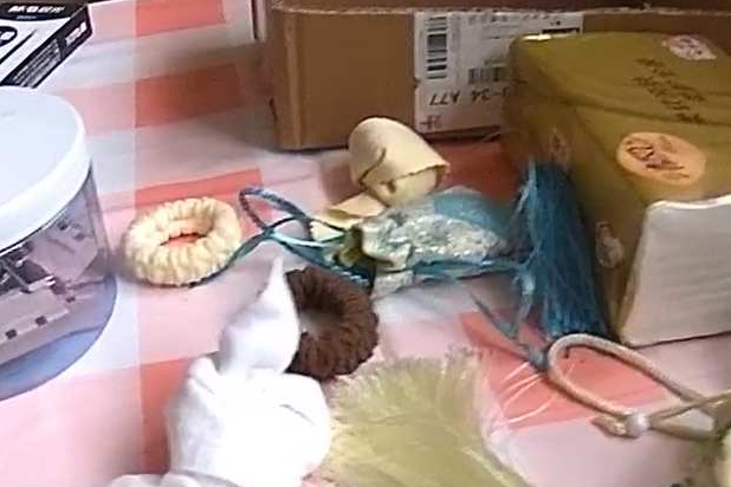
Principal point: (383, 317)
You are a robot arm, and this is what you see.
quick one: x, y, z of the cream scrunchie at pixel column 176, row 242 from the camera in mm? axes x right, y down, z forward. (-76, -25, 346)
